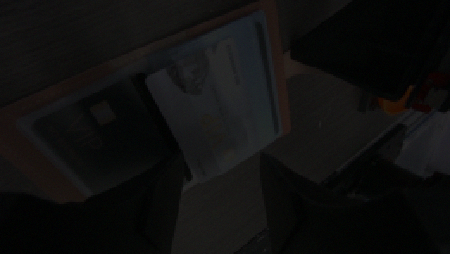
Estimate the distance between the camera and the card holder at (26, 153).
The picture puts the card holder at (26, 153) at a depth of 105 mm.
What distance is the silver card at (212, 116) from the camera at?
The depth of the silver card at (212, 116) is 148 mm.
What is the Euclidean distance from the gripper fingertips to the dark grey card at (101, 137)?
Right now, the dark grey card at (101, 137) is 70 mm from the gripper tips.
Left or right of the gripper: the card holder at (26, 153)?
For alignment with the card holder at (26, 153), the direction of travel is left.
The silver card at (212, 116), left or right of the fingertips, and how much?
The off-center distance of the silver card at (212, 116) from the gripper centerline is 5 mm left.
